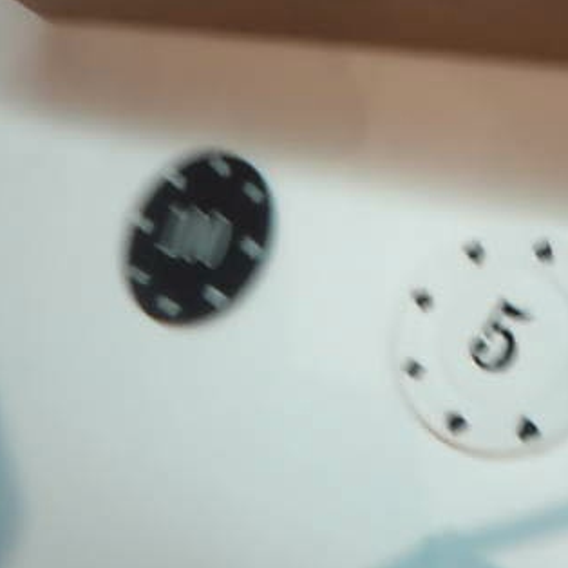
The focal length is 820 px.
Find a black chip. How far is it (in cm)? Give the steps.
Position in the image: (199, 234)
Edges: (145, 312), (250, 167)
Span in pixels = sqrt((250 - 145)^2 + (312 - 167)^2) = 179 px
Physical span ≈ 3.9 cm
Depth = focal length * physical span / span in pixels = 820 * 3.9 / 179 = 17.9 cm
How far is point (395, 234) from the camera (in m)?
0.154
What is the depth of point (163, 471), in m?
0.165
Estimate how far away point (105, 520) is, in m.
0.169
